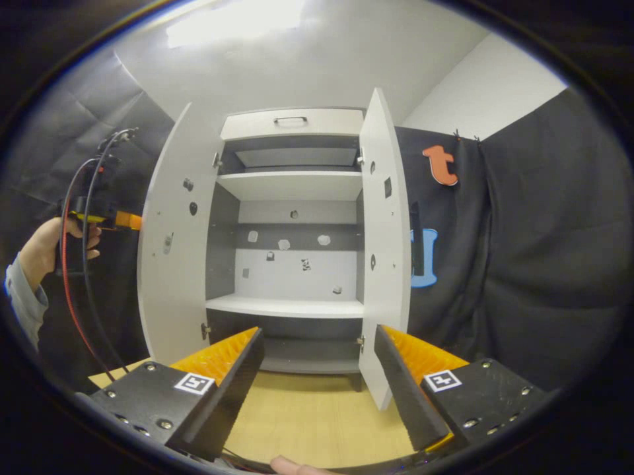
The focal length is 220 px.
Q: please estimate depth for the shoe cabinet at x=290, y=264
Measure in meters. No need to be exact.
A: Approximately 0.84 meters
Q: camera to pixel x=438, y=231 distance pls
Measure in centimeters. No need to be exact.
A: Approximately 92 centimeters
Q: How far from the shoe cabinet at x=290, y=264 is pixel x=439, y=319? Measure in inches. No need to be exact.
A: Approximately 32 inches
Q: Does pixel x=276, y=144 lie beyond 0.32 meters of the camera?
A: Yes
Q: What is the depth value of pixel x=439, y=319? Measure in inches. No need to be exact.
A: Approximately 34 inches
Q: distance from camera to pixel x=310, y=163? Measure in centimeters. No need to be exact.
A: Approximately 83 centimeters
